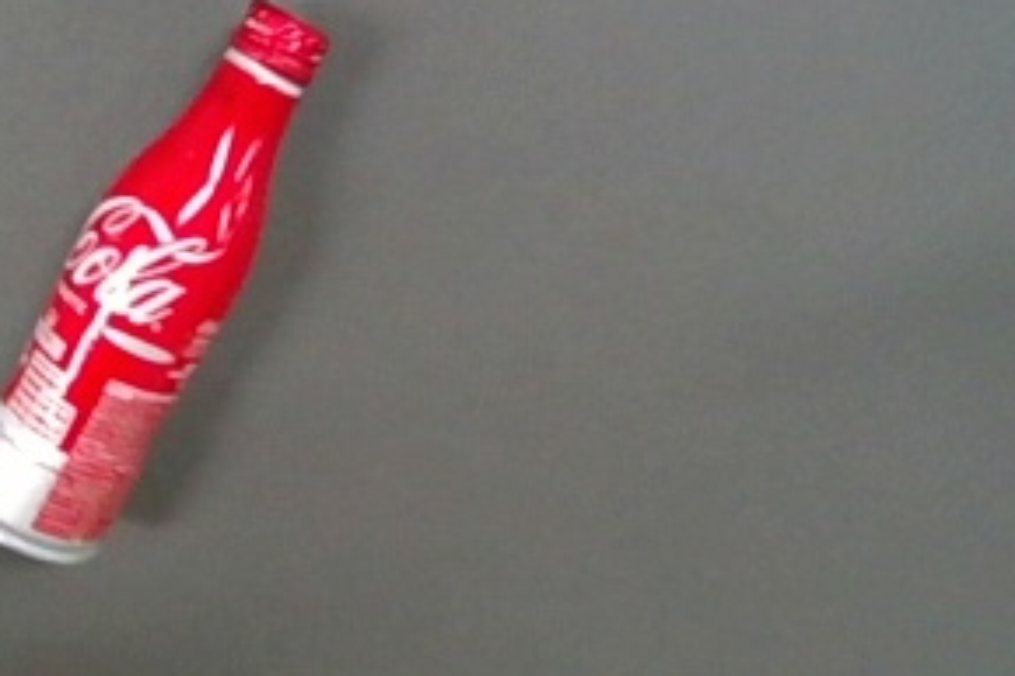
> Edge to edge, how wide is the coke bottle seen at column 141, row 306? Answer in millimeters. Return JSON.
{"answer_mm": 50}
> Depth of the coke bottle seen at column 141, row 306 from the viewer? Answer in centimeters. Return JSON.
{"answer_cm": 40.1}
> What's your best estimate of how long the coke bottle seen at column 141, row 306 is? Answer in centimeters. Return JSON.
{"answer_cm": 18.4}
